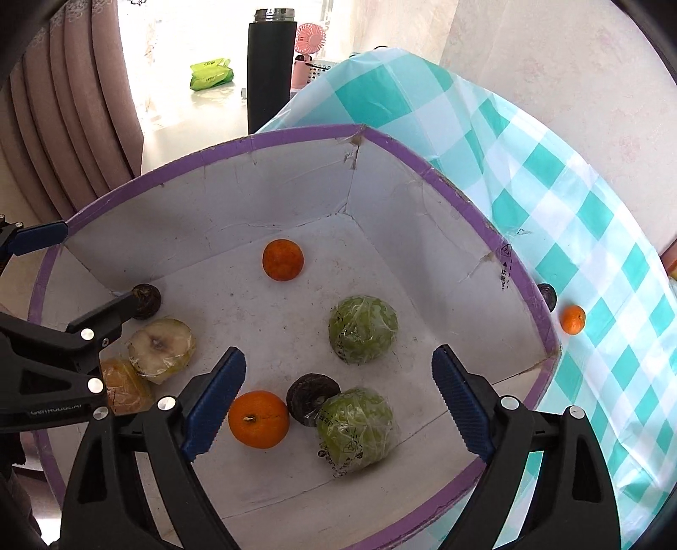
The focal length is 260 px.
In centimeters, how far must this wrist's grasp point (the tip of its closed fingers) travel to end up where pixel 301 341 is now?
10.0

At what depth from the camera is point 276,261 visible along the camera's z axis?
223 millimetres

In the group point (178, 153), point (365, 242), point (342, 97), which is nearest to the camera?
point (342, 97)

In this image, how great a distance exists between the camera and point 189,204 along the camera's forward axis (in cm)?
19.6

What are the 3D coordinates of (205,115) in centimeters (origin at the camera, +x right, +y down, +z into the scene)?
(-28.0, -34.3, 40.5)

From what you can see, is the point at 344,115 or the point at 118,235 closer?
the point at 118,235

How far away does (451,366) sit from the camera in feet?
0.292

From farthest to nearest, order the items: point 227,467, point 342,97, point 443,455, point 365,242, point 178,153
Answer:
point 178,153, point 365,242, point 342,97, point 227,467, point 443,455

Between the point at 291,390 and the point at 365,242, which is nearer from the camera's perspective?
the point at 291,390

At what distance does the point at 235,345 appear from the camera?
212mm

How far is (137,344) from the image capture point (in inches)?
6.49

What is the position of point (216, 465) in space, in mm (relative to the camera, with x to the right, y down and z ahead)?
(-100, 149, 154)

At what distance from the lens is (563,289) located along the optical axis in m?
0.278

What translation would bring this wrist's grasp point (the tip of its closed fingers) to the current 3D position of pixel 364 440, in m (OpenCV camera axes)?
(0.014, 0.065, 0.014)

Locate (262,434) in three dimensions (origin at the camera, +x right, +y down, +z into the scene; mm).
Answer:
(-52, 103, 148)

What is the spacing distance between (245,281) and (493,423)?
0.235m

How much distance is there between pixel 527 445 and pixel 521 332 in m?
0.125

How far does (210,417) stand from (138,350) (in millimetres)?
152

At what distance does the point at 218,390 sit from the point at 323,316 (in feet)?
0.517

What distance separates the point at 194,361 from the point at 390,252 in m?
0.216

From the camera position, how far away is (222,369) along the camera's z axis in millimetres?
86

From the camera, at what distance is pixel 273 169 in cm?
21.3

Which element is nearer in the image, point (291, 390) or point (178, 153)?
point (291, 390)

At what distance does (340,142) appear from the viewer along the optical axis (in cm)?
21.4

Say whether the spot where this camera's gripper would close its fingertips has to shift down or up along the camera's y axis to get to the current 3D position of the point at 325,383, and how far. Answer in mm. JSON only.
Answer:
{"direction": "down", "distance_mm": 39}

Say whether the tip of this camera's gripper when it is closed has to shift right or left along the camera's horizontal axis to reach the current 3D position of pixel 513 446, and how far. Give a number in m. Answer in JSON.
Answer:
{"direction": "right", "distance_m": 0.044}

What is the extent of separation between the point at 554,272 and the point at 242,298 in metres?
0.411
